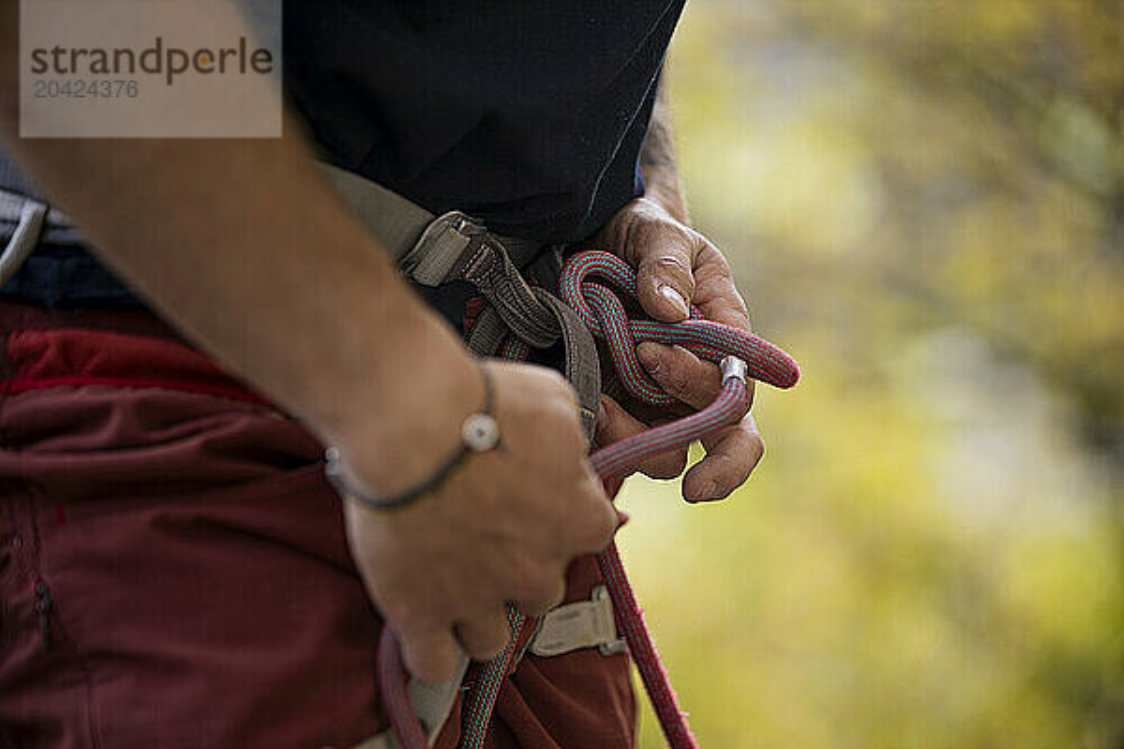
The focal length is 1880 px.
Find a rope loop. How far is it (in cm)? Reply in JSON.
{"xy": [679, 334], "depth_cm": 79.1}
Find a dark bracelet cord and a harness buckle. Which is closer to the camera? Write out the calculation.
Dark bracelet cord: at (471, 442), depth ~ 59.2 cm
Harness buckle: at (579, 628), depth ~ 81.3 cm
Comparison: 59.2 < 81.3
Closer: dark bracelet cord
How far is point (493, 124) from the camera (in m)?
0.72
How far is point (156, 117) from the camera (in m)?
0.59
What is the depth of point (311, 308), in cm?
58.7
